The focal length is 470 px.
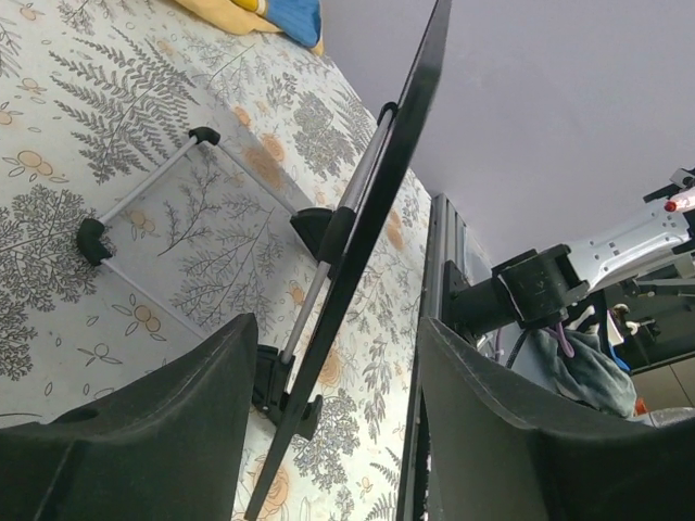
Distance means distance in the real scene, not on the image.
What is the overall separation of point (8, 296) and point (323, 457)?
201 mm

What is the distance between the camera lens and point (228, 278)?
0.310 metres

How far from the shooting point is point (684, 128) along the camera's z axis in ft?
2.352

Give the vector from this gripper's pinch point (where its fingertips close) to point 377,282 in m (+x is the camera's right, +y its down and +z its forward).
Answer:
(0.033, 0.003, 0.333)

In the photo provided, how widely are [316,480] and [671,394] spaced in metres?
5.052

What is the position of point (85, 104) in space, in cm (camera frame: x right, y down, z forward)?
(-15.7, -9.3, 27.8)

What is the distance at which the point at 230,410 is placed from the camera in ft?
0.362

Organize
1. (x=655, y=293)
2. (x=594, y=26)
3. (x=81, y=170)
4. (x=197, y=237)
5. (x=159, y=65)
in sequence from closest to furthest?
(x=81, y=170) → (x=197, y=237) → (x=159, y=65) → (x=594, y=26) → (x=655, y=293)

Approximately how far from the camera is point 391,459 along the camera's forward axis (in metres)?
0.362

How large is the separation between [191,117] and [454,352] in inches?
12.44

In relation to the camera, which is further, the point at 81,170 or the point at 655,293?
the point at 655,293

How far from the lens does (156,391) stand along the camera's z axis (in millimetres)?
85

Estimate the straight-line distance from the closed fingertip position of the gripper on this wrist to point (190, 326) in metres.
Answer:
0.145

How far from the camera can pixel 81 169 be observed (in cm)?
25.6

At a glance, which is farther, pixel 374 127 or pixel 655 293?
pixel 655 293

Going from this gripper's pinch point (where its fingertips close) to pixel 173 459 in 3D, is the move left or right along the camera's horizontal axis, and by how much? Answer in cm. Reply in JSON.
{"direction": "left", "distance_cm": 2.5}

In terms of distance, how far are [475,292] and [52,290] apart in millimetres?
470

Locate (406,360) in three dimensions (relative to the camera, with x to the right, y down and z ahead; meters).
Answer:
(0.058, 0.098, 0.456)

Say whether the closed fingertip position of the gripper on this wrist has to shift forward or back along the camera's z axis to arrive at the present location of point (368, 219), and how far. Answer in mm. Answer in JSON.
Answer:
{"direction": "back", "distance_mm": 44}

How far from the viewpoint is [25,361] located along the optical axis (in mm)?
190

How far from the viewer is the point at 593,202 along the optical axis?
0.805m

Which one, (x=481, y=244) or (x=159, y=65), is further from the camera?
(x=481, y=244)

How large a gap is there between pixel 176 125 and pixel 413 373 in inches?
11.94

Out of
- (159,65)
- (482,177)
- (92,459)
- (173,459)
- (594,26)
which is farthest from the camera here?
(482,177)

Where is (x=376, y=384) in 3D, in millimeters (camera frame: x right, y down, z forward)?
(24, 105, 392)

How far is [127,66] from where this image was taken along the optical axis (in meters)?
0.325

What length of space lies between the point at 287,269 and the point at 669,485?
335 mm
